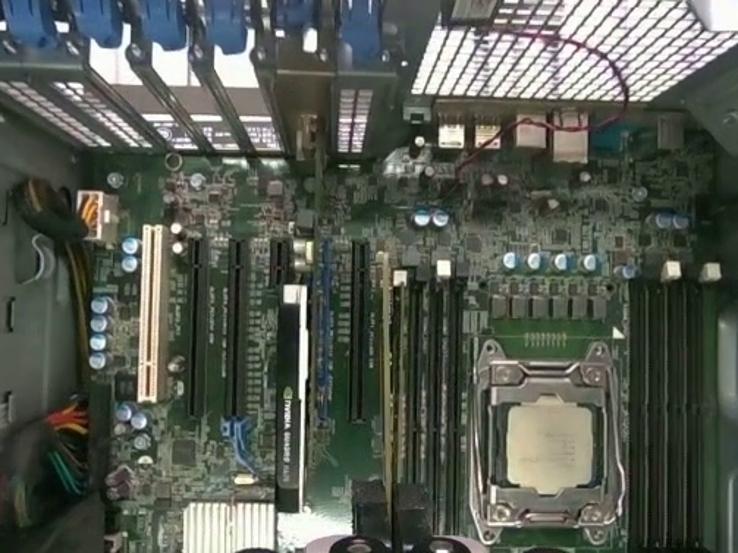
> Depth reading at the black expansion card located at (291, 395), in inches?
8.8 inches
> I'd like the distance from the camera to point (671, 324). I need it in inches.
11.9 inches
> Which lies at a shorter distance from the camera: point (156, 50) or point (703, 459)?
Point (156, 50)
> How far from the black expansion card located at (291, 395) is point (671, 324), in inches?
8.0 inches
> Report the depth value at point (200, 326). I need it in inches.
11.3 inches
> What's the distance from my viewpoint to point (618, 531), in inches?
11.6 inches
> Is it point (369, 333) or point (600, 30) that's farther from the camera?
Point (369, 333)
